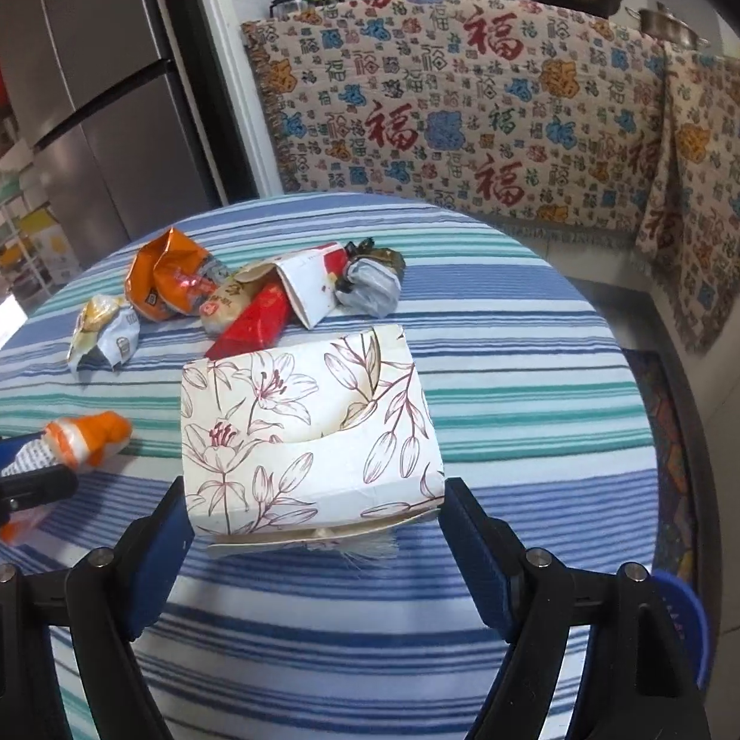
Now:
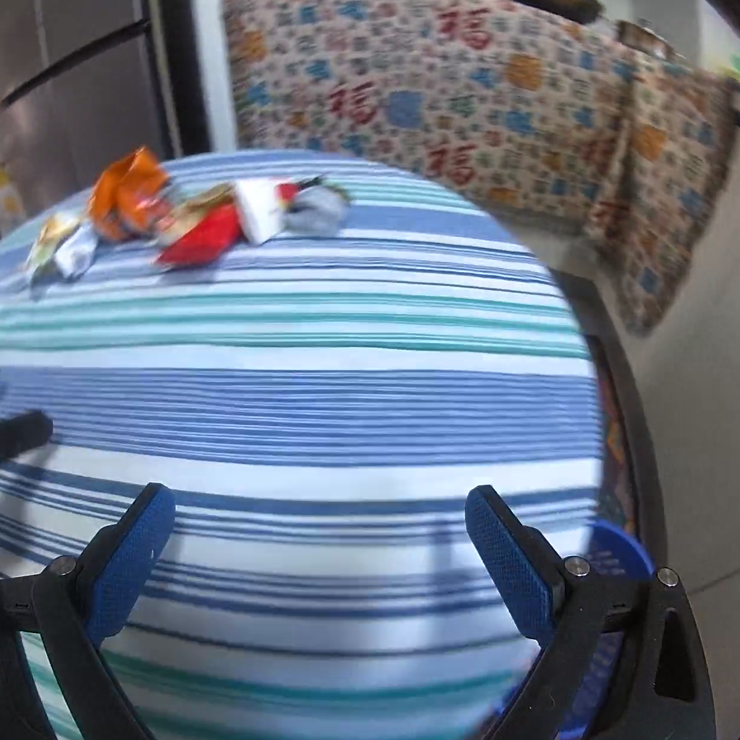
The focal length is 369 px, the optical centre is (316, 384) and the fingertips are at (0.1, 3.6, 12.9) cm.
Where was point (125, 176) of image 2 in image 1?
[160, 259]
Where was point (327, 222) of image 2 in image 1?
[381, 301]
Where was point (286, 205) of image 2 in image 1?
[337, 280]
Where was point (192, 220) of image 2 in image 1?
[238, 304]
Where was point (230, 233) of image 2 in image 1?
[279, 321]
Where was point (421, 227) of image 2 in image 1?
[481, 290]
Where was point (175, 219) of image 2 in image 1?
[220, 302]
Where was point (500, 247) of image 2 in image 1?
[566, 308]
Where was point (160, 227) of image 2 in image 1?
[205, 312]
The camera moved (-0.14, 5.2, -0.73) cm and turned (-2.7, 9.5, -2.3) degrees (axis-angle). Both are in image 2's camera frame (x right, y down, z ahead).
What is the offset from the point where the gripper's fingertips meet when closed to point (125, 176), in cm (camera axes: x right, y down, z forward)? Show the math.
Same point in image 1: (160, 259)
Lens distortion: too large to triangulate
Depth by eye: about 21.9 cm
Right of the camera: about -14.4 cm
Down from the camera: about -15.7 cm
From the fingertips = (right, down, depth) - fingertips = (-14.4, -15.7, 21.9) - (0.1, 3.6, 12.9) = (-14.5, -19.3, 9.0) cm
Would the fingertips close on that exact spot? no
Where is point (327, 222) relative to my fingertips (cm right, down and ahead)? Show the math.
Same point in image 1: (381, 301)
Lens distortion: too large to triangulate
Depth by eye: about 25.3 cm
Right of the camera: about 0.8 cm
Down from the camera: about -11.9 cm
From the fingertips = (right, down, depth) - fingertips = (0.8, -11.9, 25.3) - (0.1, 3.6, 12.9) = (0.7, -15.5, 12.4) cm
Would the fingertips close on that exact spot? no
